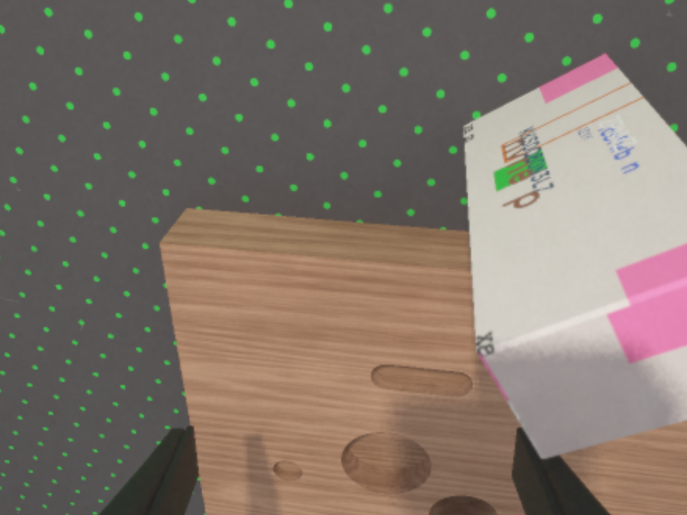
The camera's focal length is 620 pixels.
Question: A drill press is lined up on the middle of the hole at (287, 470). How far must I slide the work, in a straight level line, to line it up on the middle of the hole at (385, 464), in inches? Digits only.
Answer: 1.7

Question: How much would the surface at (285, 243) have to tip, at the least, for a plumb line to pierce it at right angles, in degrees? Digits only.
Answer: 90

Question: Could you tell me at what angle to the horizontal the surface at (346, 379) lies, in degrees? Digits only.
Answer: 0

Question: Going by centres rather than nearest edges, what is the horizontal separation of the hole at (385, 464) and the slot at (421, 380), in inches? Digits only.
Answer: 1.9

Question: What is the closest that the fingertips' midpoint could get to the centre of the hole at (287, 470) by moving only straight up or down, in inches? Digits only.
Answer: 3.2

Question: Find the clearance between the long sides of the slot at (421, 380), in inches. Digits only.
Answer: 0.5

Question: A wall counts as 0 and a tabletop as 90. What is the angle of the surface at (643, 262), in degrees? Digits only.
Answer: 0

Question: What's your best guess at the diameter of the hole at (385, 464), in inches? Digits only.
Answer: 1.4

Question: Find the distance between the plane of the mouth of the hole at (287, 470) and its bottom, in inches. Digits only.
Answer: 0.2

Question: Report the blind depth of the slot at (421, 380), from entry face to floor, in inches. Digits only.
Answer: 0.3

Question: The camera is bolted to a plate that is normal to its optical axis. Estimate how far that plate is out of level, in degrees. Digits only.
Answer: 32

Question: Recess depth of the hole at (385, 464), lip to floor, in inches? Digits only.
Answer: 0.5

